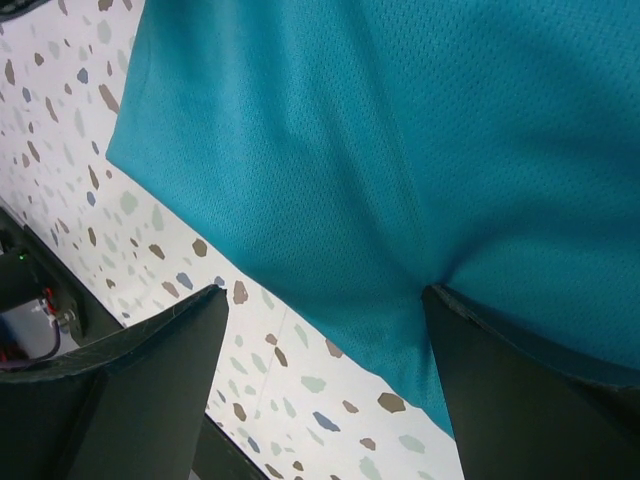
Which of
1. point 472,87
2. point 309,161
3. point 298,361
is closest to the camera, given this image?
point 472,87

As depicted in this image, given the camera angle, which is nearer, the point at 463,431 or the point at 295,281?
the point at 463,431

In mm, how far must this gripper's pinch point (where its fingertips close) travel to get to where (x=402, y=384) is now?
48

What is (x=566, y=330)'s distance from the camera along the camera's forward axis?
4.11 inches

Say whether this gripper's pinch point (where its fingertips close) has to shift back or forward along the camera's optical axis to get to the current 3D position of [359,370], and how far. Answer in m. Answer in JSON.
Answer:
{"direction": "forward", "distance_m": 0.051}

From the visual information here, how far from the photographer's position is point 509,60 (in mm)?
88

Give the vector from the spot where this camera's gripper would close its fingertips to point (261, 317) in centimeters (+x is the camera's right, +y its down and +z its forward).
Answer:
(-3.9, 2.5, 8.7)

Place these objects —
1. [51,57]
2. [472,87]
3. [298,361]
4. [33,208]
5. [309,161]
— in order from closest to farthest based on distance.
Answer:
1. [472,87]
2. [309,161]
3. [298,361]
4. [51,57]
5. [33,208]

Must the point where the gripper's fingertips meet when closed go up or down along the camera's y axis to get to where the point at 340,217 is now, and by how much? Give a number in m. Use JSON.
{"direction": "up", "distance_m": 0.027}

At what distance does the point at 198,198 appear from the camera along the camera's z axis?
0.491ft

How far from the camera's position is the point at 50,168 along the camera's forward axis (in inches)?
13.73

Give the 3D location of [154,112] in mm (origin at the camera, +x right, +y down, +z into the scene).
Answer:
(-68, -52, 153)

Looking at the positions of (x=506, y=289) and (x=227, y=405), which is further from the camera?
(x=227, y=405)

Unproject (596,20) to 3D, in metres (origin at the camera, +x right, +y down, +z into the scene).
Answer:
(0.056, -0.047, 0.080)

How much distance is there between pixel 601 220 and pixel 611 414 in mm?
57

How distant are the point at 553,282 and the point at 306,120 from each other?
0.084 m

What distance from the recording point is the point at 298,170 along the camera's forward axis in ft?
0.417

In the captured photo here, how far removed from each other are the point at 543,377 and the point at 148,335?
8.4 cm

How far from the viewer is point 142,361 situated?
0.082m

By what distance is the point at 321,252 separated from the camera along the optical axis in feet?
0.444

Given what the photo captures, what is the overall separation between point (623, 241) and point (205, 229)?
0.133m

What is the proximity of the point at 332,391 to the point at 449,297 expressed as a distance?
4.81 inches

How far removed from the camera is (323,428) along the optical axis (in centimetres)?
24.2

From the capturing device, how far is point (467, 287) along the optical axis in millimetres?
122

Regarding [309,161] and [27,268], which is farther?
[27,268]

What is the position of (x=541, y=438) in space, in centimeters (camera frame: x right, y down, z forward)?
(3.8, 3.4, 6.9)
